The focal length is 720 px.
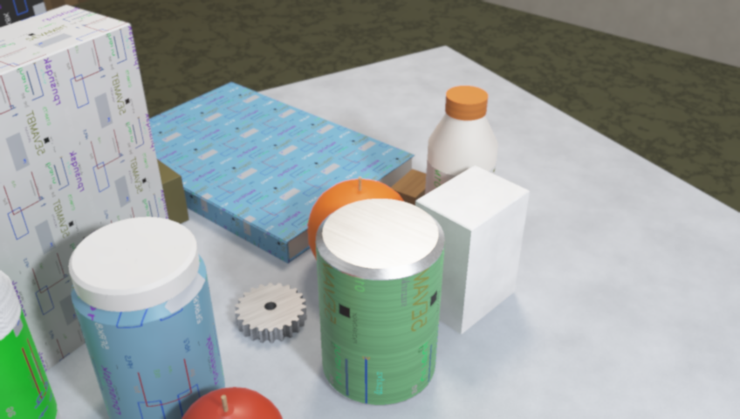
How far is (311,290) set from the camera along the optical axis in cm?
53.8

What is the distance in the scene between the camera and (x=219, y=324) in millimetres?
508

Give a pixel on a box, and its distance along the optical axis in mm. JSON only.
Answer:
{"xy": [477, 243], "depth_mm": 461}

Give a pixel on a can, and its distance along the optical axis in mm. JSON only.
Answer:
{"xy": [380, 299], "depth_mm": 394}

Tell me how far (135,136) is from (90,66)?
6.0 centimetres

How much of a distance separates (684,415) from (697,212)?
0.760ft

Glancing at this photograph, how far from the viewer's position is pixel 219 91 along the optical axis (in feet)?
2.508

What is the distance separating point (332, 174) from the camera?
2.069 ft

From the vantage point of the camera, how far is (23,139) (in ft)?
1.322

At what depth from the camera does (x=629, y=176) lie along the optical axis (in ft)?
2.185

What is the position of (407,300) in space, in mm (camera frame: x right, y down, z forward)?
(20, 50, 399)

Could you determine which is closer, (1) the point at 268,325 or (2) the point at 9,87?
(2) the point at 9,87

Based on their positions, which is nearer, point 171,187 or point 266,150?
point 171,187

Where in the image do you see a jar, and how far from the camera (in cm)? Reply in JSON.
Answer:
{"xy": [147, 318], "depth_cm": 37.0}

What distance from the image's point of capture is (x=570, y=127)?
0.742m

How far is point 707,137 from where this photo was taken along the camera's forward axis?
8.443 ft

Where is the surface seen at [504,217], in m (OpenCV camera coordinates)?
(0.088, 0.005, 0.473)

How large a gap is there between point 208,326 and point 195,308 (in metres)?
0.024

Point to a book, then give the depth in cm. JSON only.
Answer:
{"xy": [264, 163], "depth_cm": 64.5}

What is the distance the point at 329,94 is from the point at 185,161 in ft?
0.706

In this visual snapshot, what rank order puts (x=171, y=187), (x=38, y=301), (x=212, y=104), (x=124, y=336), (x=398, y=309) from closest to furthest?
(x=124, y=336)
(x=398, y=309)
(x=38, y=301)
(x=171, y=187)
(x=212, y=104)
